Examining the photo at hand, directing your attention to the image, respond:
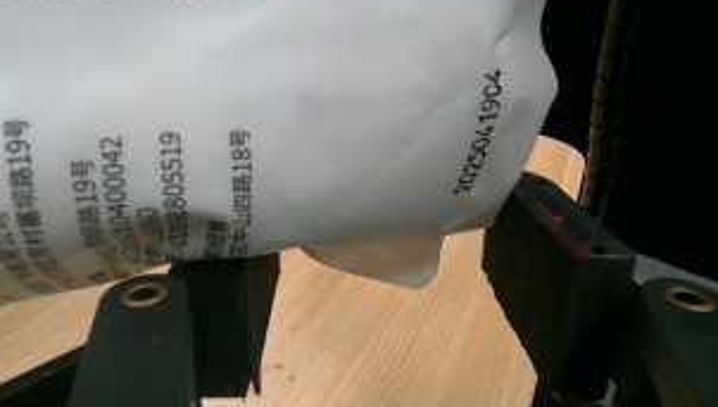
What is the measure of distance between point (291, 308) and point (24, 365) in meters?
0.101

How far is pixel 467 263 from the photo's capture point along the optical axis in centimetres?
26.4

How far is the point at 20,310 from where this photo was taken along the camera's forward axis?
200 mm

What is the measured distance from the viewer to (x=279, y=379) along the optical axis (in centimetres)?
19.5

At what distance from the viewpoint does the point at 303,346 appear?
0.208 meters

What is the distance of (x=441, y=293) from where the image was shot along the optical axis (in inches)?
9.61

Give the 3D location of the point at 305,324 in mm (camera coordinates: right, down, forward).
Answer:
(-23, 50, 217)

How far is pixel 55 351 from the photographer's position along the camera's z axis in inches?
7.41

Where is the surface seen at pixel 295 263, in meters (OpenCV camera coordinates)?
(-0.030, 0.028, 0.247)

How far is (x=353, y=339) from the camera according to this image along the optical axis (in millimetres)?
215

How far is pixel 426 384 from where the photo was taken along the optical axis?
0.666 ft

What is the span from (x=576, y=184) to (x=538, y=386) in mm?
168

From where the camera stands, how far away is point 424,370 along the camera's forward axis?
0.683 feet

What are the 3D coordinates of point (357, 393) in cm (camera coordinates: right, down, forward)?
(-0.1, 7.0, 19.5)
